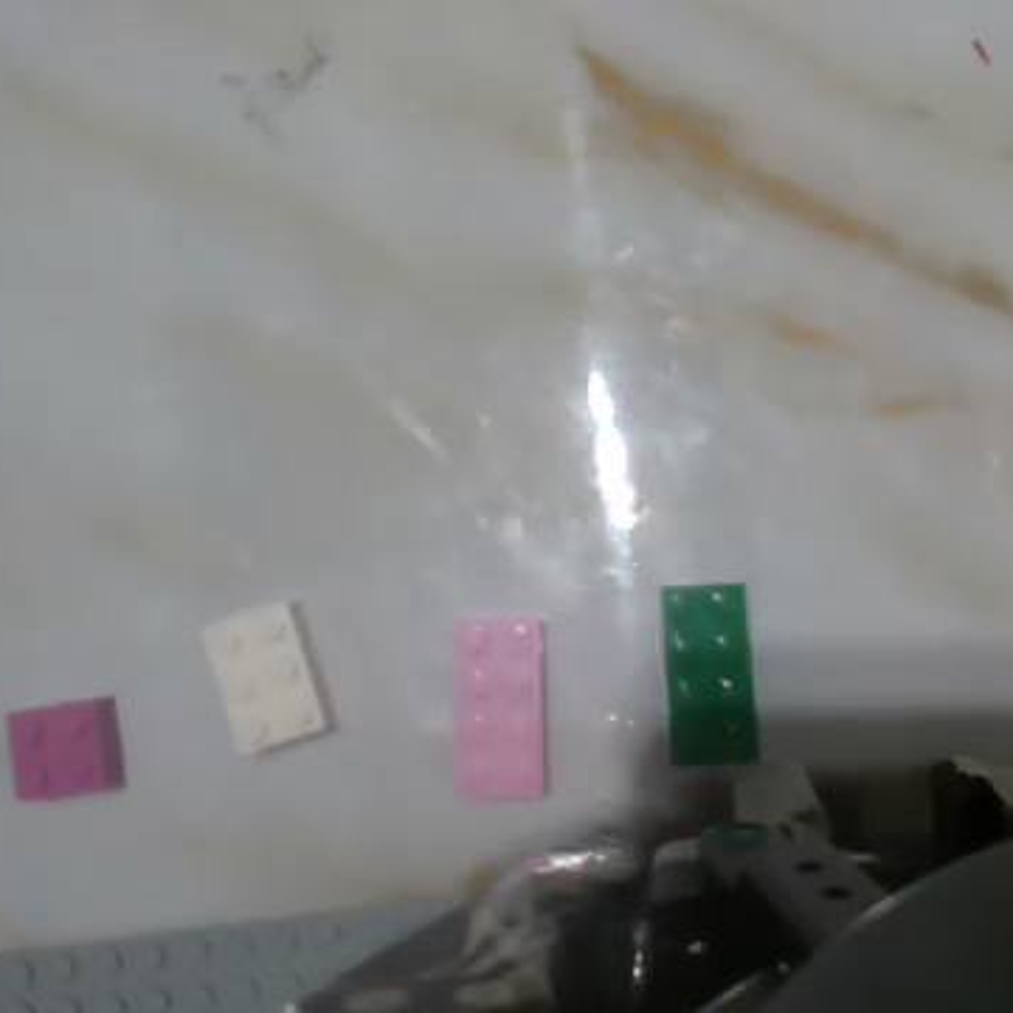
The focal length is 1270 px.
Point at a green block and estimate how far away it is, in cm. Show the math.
Pixel: (713, 676)
Endpoints: (704, 587), (715, 763)
Apparent size = sqrt((715 - 704)^2 + (763 - 587)^2) = 176 px
Actual size: about 3.3 cm
Depth = focal length * actual size / apparent size = 1270 * 3.3 / 176 = 23.8 cm
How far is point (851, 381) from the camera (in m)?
0.245
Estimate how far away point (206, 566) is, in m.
0.240
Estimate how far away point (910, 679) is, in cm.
24.1
